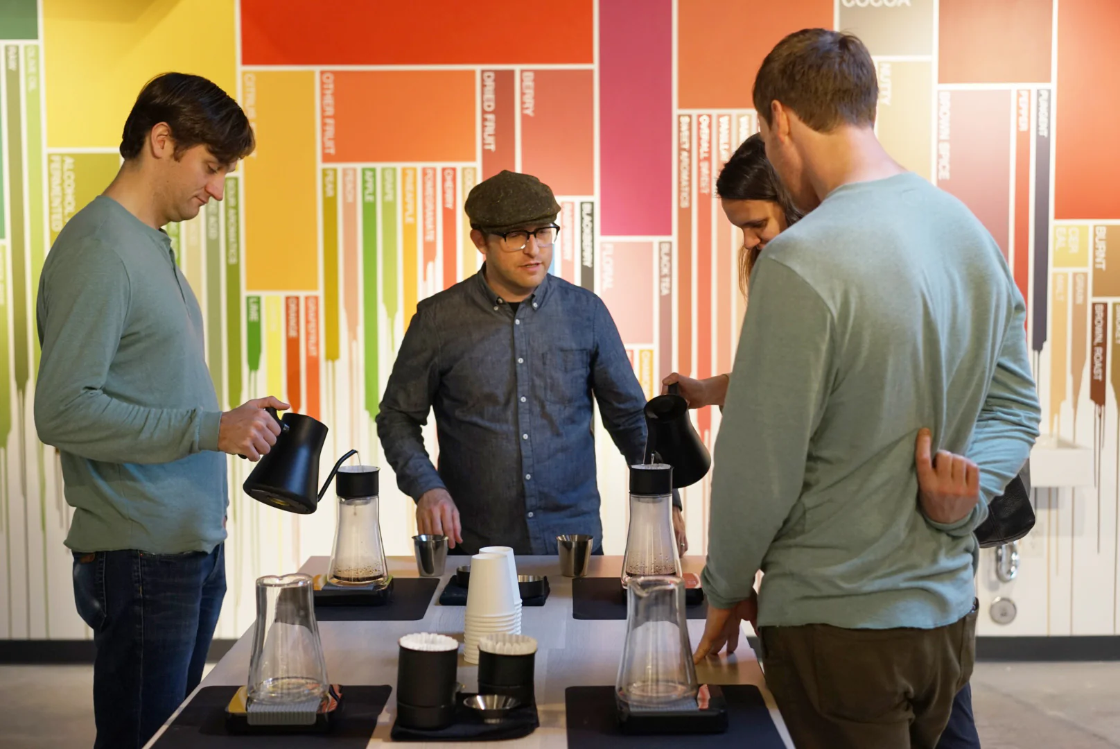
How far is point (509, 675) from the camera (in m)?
1.46
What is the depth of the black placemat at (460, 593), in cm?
199.3
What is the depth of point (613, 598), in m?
2.00
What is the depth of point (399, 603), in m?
1.95
